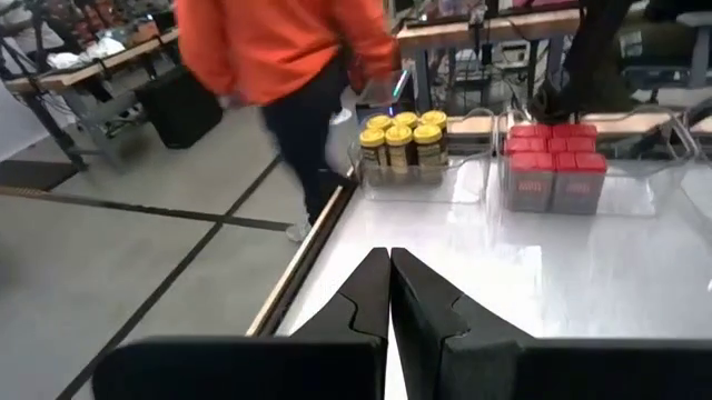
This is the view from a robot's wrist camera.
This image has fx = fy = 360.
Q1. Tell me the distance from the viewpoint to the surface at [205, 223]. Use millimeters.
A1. Approximately 2238 millimeters.

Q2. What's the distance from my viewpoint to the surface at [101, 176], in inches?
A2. Approximately 122.9 inches.

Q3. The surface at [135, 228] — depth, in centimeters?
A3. Approximately 235.9 centimeters.

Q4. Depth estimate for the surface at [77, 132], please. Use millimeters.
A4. Approximately 3283 millimeters.

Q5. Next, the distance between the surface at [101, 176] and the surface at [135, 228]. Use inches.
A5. Approximately 45.6 inches.

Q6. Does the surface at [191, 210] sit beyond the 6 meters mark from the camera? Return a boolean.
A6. False

